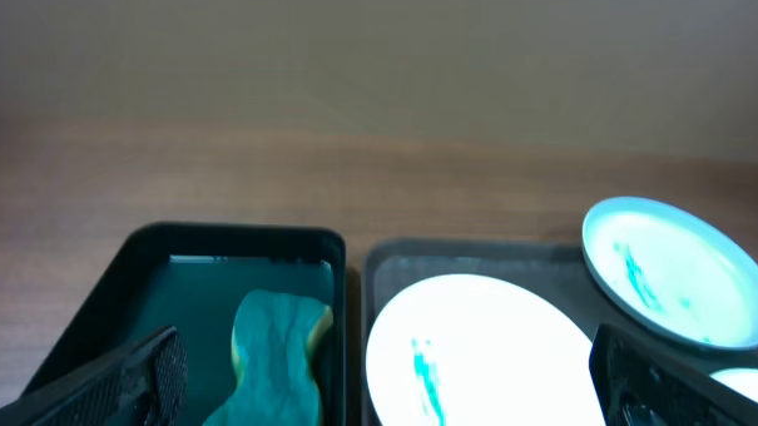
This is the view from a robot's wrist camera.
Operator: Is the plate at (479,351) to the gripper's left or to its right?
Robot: I'm going with right.
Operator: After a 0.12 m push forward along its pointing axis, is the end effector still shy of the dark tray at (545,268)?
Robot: Yes.
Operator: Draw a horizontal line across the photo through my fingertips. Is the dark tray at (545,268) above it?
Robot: Yes.
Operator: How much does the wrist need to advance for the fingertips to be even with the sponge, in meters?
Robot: 0.16 m ahead.
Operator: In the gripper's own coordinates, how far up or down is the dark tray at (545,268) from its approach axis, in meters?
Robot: Move 0.17 m down.
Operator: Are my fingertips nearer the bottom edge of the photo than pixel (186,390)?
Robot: No.
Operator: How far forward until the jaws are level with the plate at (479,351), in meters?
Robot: Around 0.17 m forward.
